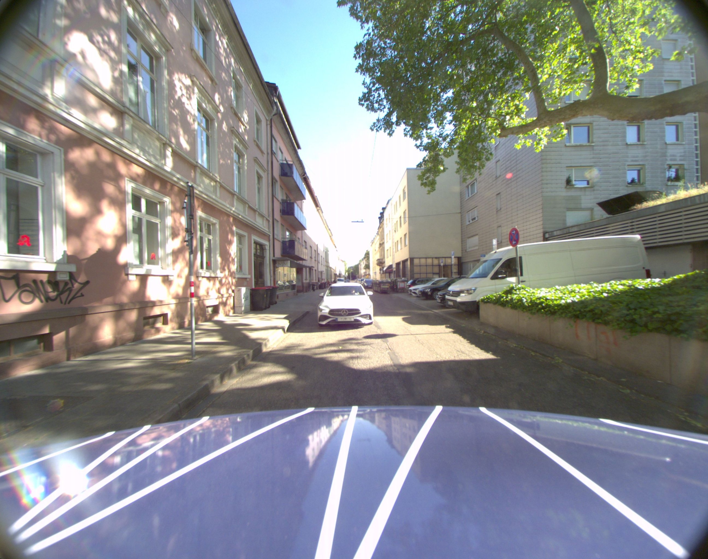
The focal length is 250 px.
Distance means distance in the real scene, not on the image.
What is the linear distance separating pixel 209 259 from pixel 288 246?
8.27m

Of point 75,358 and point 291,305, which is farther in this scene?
point 291,305

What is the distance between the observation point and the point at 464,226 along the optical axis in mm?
27293

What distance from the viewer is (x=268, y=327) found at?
26.7 feet

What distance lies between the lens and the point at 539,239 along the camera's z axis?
54.1ft

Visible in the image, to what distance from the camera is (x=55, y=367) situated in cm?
405

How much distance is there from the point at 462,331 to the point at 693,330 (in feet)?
16.1

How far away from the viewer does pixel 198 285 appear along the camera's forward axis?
800cm

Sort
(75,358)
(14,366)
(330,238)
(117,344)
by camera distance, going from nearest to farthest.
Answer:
(14,366) → (75,358) → (117,344) → (330,238)

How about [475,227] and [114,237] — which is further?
[475,227]

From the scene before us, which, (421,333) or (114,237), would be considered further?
(421,333)

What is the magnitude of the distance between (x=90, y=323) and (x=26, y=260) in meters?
1.33

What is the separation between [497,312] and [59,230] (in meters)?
9.80

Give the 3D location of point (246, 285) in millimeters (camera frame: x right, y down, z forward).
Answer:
(-5093, 129, 11607)

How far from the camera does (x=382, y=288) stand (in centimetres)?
2527

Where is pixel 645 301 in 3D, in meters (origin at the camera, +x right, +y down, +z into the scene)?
(5.40, 0.35, 4.62)

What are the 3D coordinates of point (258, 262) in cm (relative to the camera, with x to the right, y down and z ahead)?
(-533, -108, 1372)

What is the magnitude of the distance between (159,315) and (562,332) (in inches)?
362

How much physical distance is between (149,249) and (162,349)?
288 centimetres

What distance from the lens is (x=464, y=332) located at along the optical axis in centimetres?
769

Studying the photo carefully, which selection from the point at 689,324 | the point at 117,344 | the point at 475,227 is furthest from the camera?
the point at 475,227

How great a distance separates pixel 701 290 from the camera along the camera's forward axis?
4898 mm

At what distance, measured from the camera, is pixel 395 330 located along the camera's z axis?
7916mm
